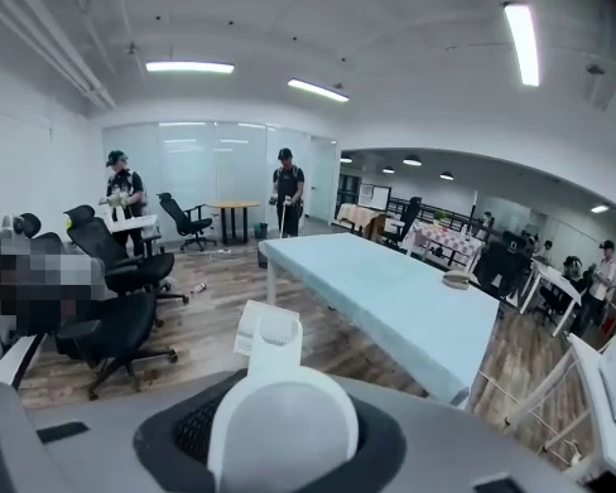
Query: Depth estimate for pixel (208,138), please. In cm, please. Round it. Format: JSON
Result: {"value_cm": 308}
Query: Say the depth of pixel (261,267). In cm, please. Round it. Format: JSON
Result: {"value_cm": 247}
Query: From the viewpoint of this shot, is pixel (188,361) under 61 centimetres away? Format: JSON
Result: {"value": false}
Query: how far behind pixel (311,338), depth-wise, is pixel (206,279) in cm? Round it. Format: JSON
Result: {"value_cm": 61}
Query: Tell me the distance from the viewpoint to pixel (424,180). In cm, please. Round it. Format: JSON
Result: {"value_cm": 551}
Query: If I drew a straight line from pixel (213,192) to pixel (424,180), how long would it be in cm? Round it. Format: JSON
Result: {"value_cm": 581}
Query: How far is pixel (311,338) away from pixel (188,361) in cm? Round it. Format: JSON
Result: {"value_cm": 93}
